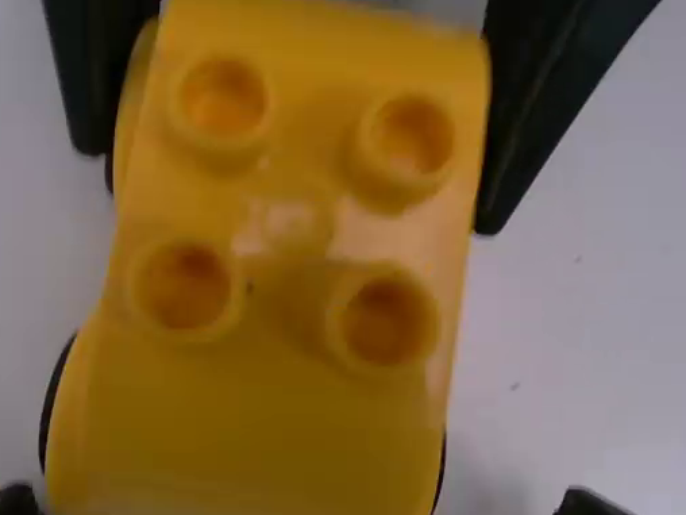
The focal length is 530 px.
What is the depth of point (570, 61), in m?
0.068
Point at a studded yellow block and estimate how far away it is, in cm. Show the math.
Position in the image: (250, 407)
Edge pixels: (109, 273), (457, 320)
Size in pixels = √((457 - 109)² + (320 - 273)²) = 351 px
Real size ≈ 3.6 cm
Distance from the camera = focal length × real size / size in pixels = 530 × 3.6 / 351 = 5.4 cm
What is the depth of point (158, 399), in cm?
5.4
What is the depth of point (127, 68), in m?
0.075
